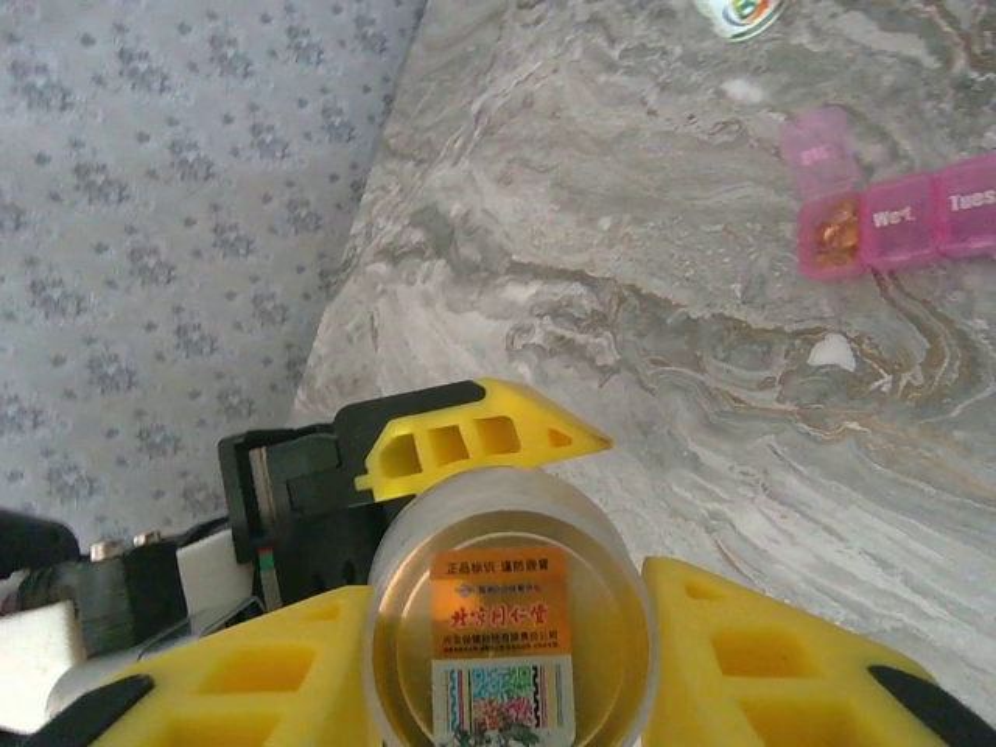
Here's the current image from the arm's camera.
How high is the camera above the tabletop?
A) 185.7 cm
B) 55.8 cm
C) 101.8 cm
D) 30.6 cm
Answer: D) 30.6 cm
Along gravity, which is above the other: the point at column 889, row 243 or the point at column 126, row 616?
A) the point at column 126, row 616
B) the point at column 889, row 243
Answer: A) the point at column 126, row 616
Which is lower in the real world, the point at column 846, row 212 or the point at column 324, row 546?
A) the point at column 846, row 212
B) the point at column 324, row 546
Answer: A) the point at column 846, row 212
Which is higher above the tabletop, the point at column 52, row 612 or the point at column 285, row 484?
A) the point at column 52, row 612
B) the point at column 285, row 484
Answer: A) the point at column 52, row 612
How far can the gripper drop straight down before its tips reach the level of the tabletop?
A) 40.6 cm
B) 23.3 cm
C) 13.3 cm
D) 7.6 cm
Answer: B) 23.3 cm
